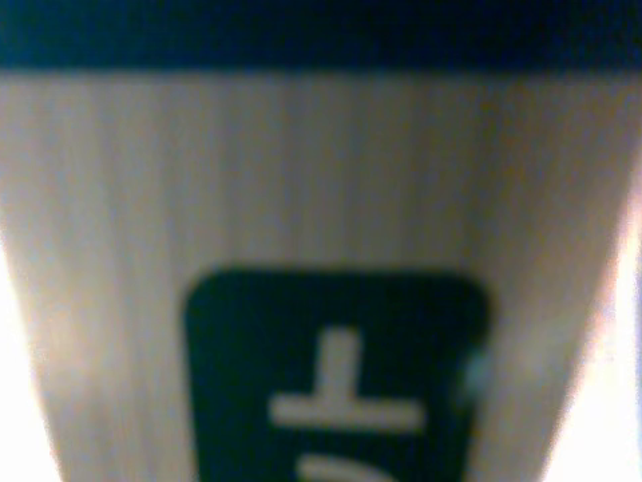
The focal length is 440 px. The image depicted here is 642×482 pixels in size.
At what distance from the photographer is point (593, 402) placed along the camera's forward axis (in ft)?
0.56

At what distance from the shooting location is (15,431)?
0.18m

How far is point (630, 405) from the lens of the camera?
0.17 meters

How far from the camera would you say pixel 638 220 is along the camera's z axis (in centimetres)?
16.1

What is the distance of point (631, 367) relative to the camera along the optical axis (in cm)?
16.9

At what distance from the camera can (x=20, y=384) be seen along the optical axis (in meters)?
0.18
